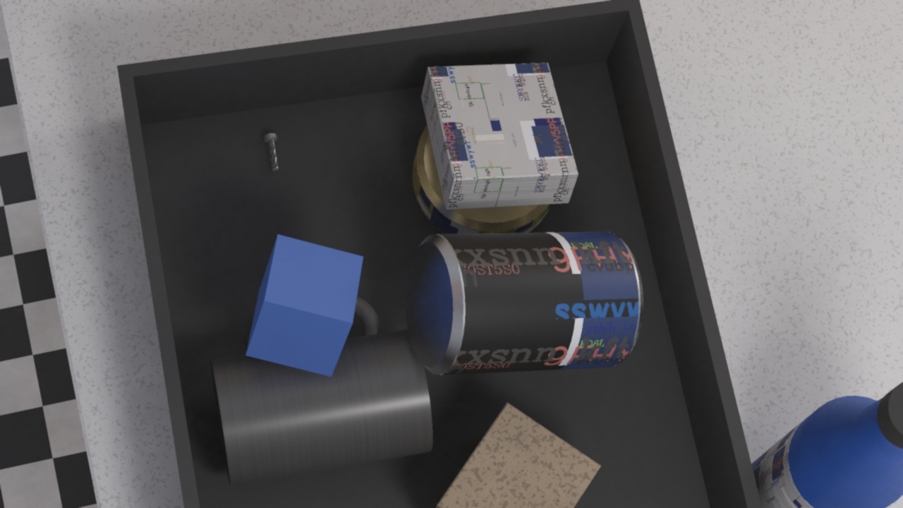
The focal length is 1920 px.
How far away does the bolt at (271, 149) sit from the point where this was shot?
About 112.9 centimeters
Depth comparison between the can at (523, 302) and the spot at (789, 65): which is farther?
The spot at (789, 65)
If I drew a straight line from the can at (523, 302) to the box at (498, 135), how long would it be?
About 12.0 centimeters
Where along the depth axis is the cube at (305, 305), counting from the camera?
About 99.0 centimeters
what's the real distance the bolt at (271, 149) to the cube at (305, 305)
About 16.8 centimeters
